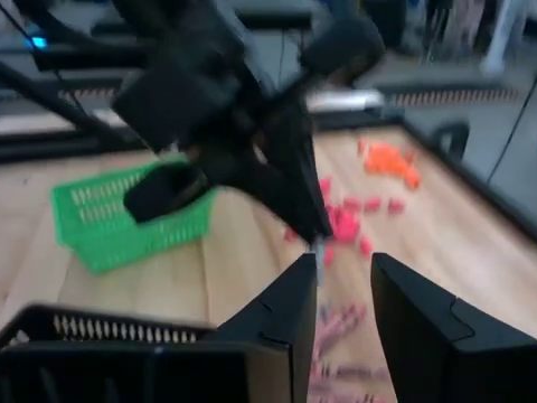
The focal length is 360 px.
If the camera panned left, would the green tray at <93, 203>'s distance from the centre of the view grow?
Options: yes | no
Answer:
no
A hand reaching in from which edge of the photo is less likely to knock the black basket at <43, 324>, right or left?
Options: left | right
Answer:
right
